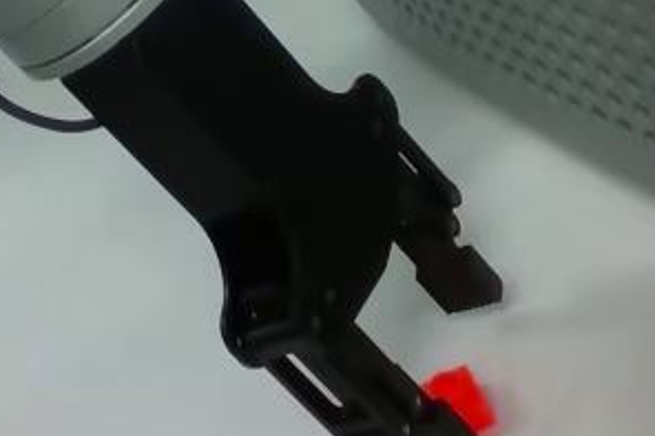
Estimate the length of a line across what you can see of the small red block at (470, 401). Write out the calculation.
Actual size ≈ 2.1 cm
Edges: (436, 372), (497, 423)
Size in pixels = √((497 - 436)² + (423 - 372)²) = 80 px
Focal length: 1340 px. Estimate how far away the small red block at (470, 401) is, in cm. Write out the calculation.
Depth = focal length · actual size / size in pixels = 1340 · 2.1 / 80 = 35.2 cm
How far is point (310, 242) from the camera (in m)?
0.317
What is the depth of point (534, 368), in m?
0.383
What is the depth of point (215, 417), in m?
0.429
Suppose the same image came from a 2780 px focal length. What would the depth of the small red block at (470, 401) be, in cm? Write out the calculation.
Depth = focal length · actual size / size in pixels = 2780 · 2.1 / 80 = 73.0 cm
